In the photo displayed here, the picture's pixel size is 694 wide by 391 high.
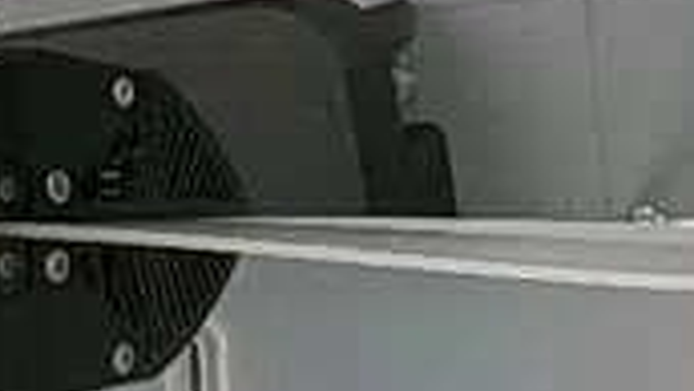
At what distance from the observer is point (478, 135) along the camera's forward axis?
38.61 inches

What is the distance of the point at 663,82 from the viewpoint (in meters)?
0.909

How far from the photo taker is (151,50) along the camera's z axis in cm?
69.9

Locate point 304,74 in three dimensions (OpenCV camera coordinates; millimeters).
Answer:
(-28, -90, 672)

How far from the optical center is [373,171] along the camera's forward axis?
70.4 cm

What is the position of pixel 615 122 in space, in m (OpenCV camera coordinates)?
(0.296, -0.081, 0.935)

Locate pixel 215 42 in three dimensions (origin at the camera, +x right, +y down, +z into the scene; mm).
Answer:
(-94, -114, 683)

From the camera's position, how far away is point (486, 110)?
0.971m

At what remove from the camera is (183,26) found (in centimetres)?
68.6

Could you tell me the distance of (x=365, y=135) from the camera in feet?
2.270

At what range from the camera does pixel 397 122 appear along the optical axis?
0.766 meters

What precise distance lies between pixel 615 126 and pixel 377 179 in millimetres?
358

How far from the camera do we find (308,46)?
666mm
